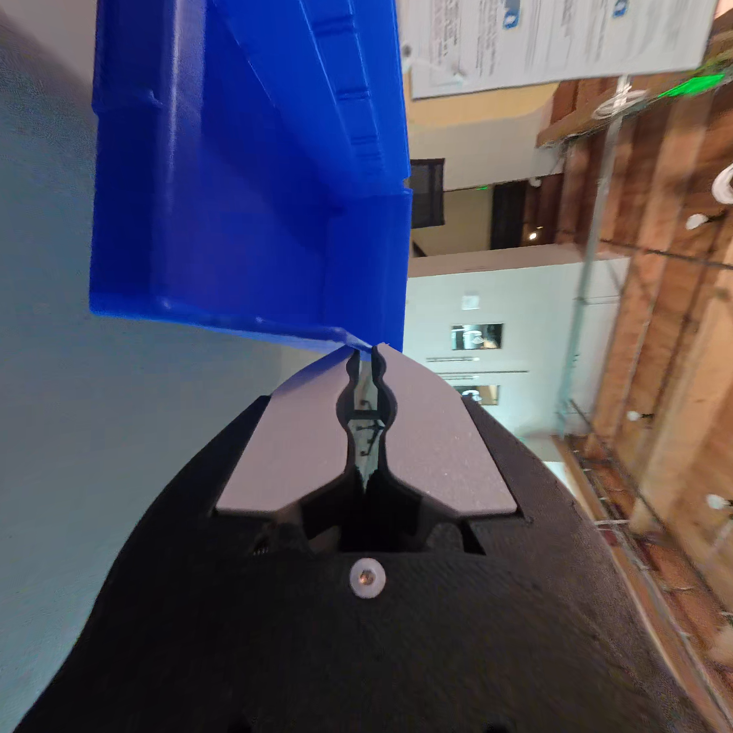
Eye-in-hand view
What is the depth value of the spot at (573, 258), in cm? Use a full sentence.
The distance from the camera to the spot at (573, 258) is 436.2 cm.
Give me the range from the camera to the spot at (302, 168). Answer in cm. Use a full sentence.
The spot at (302, 168) sits 28.6 cm from the camera.
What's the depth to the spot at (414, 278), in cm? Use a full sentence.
The spot at (414, 278) sits 471.8 cm from the camera.
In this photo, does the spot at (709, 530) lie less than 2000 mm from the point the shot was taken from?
no
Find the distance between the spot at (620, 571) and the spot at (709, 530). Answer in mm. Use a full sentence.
The vector from the spot at (620, 571) to the spot at (709, 530) has a length of 994 mm.
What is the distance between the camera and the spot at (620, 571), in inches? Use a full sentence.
In this image, the depth of the spot at (620, 571) is roughly 137.9 in.
